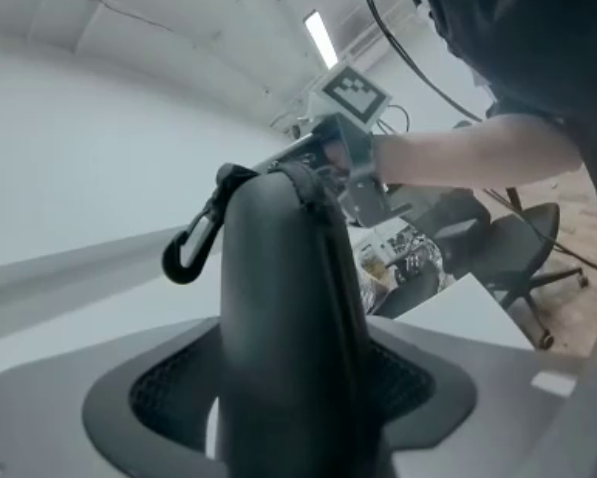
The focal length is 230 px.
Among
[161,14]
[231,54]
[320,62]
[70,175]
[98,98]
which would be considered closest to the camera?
[70,175]

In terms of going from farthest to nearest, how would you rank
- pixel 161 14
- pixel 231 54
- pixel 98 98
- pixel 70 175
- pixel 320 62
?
pixel 320 62
pixel 231 54
pixel 161 14
pixel 98 98
pixel 70 175

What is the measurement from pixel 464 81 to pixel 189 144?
12.753 feet

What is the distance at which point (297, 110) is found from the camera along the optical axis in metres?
3.87

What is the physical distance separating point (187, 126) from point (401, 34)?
375.1cm

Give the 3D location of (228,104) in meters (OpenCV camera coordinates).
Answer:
(-0.941, -1.791, 2.708)

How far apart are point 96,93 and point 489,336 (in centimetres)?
206.4

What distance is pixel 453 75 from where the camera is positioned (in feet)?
8.74

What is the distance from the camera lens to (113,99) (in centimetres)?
110.3

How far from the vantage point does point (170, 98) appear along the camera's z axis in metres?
1.72

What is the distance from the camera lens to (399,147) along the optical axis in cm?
21.4

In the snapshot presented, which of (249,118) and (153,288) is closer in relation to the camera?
(153,288)

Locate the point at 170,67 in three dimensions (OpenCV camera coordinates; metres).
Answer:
(-1.231, -1.628, 1.686)

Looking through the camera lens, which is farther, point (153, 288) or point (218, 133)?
point (218, 133)

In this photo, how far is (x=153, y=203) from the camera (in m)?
1.03

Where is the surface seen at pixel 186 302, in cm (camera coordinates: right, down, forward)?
(-53.6, 31.8, 105.4)

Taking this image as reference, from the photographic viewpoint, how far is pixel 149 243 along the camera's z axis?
1000mm

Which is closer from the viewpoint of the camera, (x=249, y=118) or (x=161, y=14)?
(x=161, y=14)

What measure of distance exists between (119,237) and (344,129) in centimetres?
97.0

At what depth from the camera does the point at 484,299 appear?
439 mm

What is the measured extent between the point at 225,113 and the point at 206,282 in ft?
7.52

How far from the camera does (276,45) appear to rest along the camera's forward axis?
227.4cm

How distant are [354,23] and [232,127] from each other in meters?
2.46
